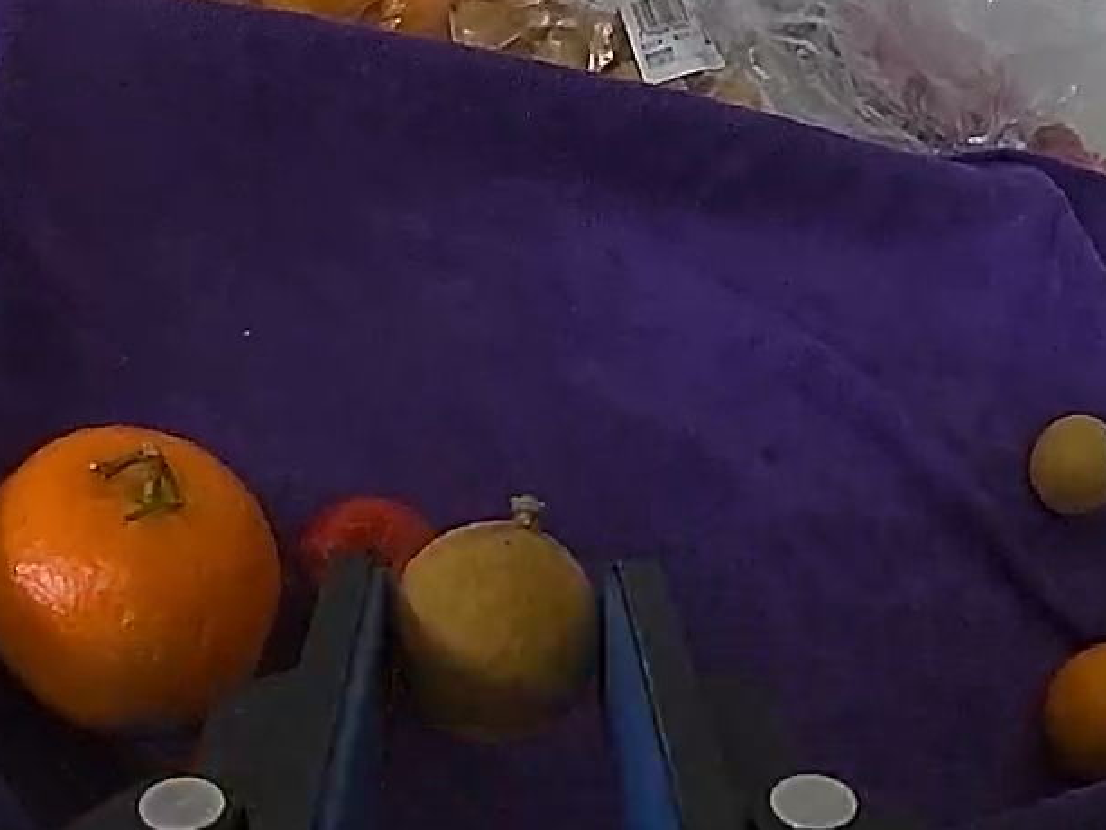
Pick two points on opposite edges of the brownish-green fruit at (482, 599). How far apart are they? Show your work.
Physical span ≈ 2.2 cm
Edges: (452, 531), (538, 724)
Span in the image = √((538 - 452)² + (724 - 531)²) = 211 px
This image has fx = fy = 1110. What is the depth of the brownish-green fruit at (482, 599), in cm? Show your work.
Depth = focal length · physical span / span in the image = 1110 · 2.2 / 211 = 11.6 cm
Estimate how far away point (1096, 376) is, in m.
0.306
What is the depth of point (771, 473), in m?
0.242
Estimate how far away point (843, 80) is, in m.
0.349
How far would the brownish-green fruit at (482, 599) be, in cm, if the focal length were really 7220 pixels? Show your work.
Depth = focal length · physical span / span in the image = 7220 · 2.2 / 211 = 75.3 cm
